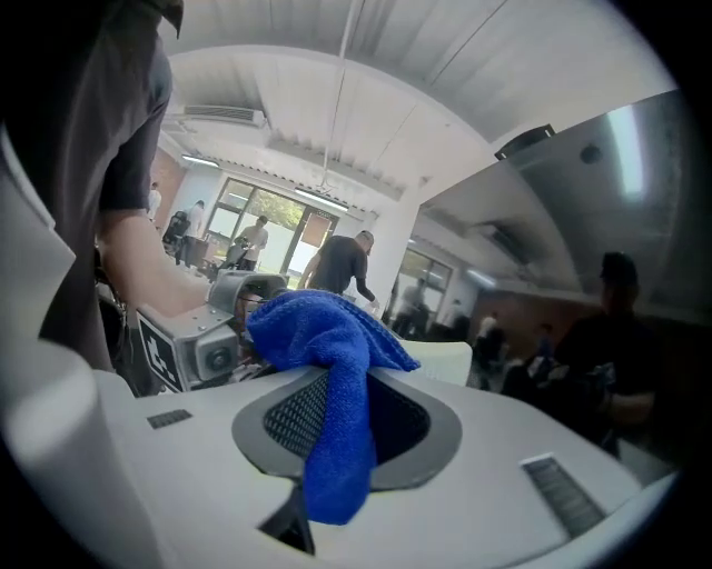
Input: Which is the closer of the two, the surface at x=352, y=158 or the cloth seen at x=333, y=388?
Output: It's the cloth seen at x=333, y=388.
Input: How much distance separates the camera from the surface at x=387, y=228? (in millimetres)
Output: I'd say 2740 millimetres.
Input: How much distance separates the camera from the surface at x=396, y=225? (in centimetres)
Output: Estimated at 245.2 centimetres.
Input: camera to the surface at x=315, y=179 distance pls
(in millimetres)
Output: It's 2904 millimetres away.
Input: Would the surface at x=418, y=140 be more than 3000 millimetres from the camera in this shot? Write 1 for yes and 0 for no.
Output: 0
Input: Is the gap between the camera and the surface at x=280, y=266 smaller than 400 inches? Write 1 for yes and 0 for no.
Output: 1
